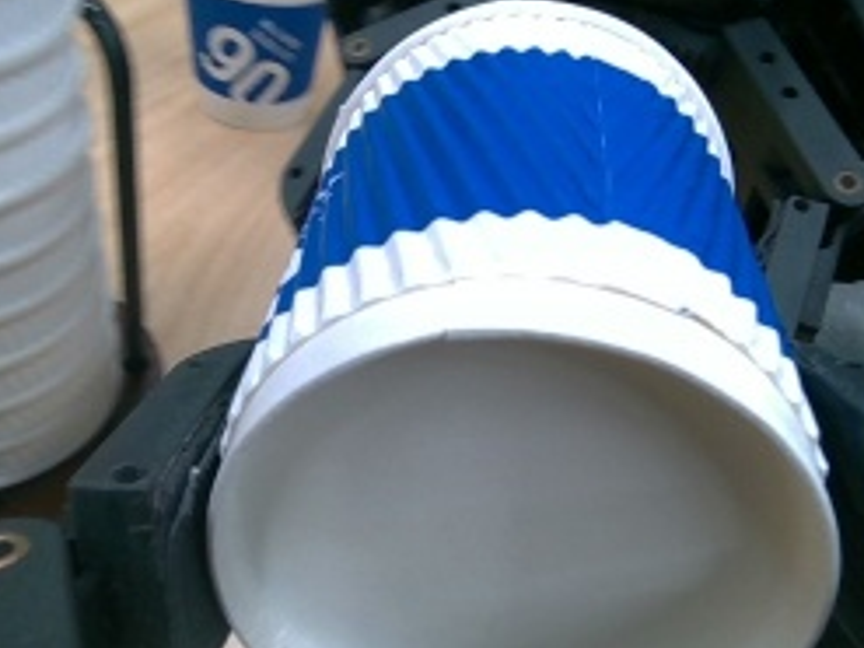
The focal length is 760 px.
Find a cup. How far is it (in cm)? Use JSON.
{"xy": [522, 523], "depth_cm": 7.3}
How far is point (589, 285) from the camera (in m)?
0.062
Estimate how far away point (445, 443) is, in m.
0.069
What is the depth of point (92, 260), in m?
0.198
